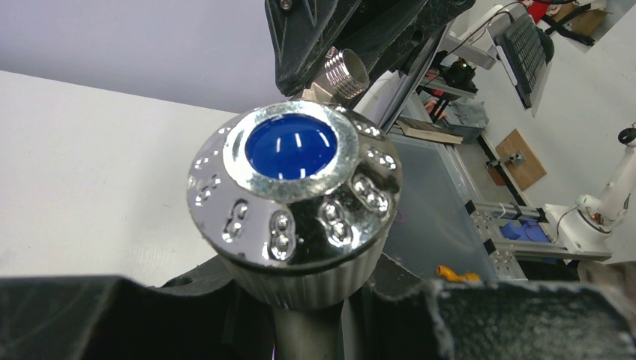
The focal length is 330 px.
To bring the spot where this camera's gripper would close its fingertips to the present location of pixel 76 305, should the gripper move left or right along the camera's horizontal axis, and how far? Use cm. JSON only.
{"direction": "left", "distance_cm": 2.0}

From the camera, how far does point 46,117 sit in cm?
62.3

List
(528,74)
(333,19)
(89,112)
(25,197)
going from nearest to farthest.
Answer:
(333,19) → (25,197) → (528,74) → (89,112)

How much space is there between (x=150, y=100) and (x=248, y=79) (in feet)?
0.756

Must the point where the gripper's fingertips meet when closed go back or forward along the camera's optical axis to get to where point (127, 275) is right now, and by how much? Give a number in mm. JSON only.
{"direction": "forward", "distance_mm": 338}

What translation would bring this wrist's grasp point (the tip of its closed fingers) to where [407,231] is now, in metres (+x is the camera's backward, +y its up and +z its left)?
(-0.594, -0.093, -0.200)

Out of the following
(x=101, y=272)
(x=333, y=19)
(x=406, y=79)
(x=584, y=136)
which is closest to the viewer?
(x=333, y=19)

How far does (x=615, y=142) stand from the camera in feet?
6.191

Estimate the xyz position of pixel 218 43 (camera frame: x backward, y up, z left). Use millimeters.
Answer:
(-721, 313, 231)

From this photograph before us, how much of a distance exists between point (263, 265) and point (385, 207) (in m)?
0.026

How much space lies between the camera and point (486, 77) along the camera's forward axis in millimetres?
2767

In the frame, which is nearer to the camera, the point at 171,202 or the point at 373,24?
the point at 373,24

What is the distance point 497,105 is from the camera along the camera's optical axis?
265.6cm

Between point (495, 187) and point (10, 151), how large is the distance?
2.669m

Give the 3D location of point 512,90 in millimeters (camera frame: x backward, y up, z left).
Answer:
(-2533, 732, -1494)

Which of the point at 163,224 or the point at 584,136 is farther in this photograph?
the point at 584,136

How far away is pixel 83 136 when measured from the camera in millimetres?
624

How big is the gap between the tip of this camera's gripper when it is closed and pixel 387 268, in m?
0.069

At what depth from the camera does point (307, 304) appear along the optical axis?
0.068 meters

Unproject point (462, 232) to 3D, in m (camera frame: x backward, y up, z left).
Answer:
(-0.806, -0.121, -0.348)

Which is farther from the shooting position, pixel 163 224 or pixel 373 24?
pixel 163 224

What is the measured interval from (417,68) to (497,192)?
201.0 centimetres

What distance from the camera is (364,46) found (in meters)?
0.173

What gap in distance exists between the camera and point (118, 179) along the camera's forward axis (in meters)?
0.588

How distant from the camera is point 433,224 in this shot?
78.9 cm

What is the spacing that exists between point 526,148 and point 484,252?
2027mm

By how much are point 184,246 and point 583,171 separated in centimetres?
241.4
